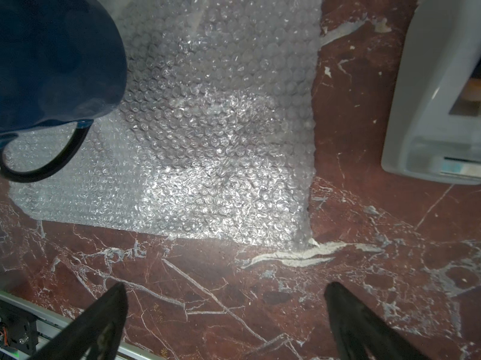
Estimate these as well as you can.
Where do I need to move, side to side and up and down, to be pointing at the bubble wrap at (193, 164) in mm?
Answer:
That's 35 mm left and 5 mm up.
How far is the dark blue mug from the end effector fingertips in mm?
Answer:
Something like 145 mm.
Still short of the bubble wrap after the jaws advance 330 mm straight ahead?
Answer:
Nope
